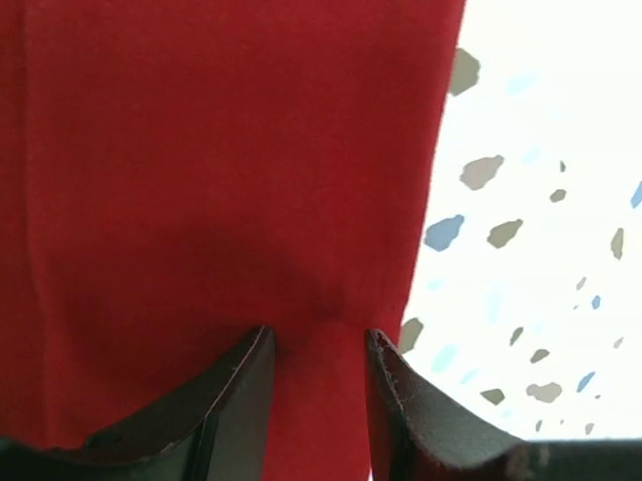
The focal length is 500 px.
The red cloth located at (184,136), left or right of the fingertips, and how much? In millimetres, please.
left: 32 mm
